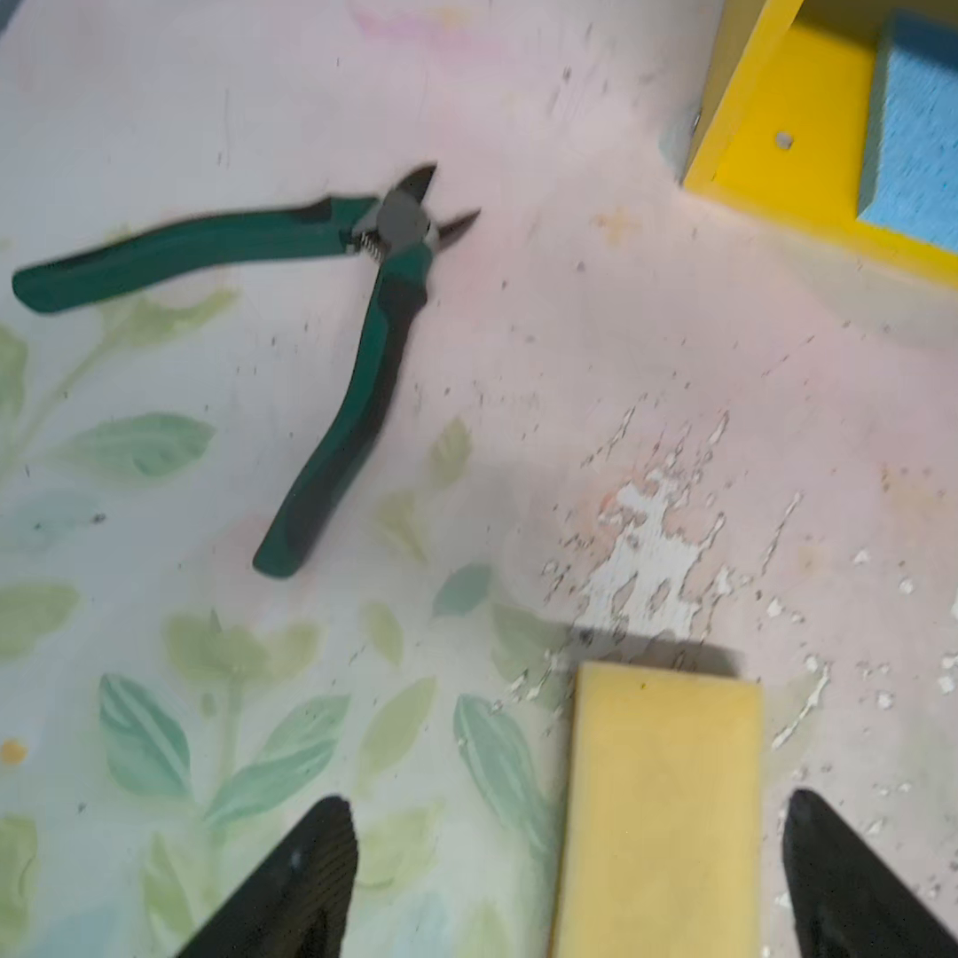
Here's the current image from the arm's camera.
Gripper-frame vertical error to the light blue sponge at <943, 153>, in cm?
In the gripper frame, the vertical correction needed to align with the light blue sponge at <943, 153> is 8.8 centimetres up.
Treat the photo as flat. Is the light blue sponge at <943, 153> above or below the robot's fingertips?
The light blue sponge at <943, 153> appears above the robot's fingertips in the photo.
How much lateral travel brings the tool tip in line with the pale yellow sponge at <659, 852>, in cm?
I need to move sideways to line up with the pale yellow sponge at <659, 852>, and the move is 3.6 centimetres right.
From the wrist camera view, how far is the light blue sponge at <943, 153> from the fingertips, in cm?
The light blue sponge at <943, 153> is located 34.1 centimetres from the end effector's fingertips.
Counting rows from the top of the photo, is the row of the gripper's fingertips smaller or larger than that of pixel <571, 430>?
The row number is larger for the gripper's fingertips.
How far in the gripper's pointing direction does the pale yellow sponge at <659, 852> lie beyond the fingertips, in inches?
Along the tool axis, the pale yellow sponge at <659, 852> sits beyond the tool tip by 2.8 inches.
